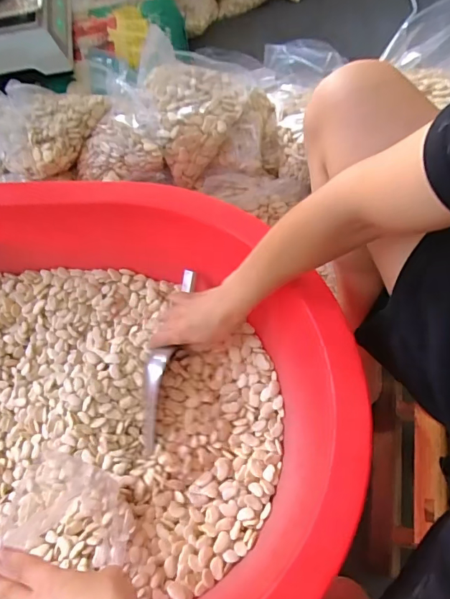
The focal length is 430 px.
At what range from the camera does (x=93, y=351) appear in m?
0.628

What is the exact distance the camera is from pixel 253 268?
1.481ft

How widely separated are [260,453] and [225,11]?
3.589 ft

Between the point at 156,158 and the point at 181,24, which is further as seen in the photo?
the point at 181,24

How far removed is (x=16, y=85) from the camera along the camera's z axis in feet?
2.066

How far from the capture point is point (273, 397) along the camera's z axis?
1.870 ft

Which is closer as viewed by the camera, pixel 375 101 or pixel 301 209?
pixel 301 209

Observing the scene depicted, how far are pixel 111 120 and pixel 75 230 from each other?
18.6 centimetres

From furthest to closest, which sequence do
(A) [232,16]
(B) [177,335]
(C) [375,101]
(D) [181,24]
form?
(A) [232,16] > (D) [181,24] > (B) [177,335] > (C) [375,101]

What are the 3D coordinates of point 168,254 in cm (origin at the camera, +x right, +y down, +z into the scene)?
(-8.2, -6.1, 61.3)

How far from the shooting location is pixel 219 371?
23.30 inches

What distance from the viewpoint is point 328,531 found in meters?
0.375

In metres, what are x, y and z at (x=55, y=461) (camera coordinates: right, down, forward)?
(-0.234, 0.224, 0.564)

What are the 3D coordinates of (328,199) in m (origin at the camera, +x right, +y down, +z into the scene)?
(0.084, -0.080, 0.371)

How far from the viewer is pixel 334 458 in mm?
405

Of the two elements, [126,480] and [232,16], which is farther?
[232,16]

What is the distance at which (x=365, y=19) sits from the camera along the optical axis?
1.231 meters

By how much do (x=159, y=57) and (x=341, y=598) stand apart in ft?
2.393

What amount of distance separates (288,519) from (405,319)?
0.245 metres

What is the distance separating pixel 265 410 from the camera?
0.570 metres

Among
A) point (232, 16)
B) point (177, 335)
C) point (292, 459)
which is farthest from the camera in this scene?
point (232, 16)

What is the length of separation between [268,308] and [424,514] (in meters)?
0.292

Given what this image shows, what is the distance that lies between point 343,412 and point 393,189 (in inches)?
8.45
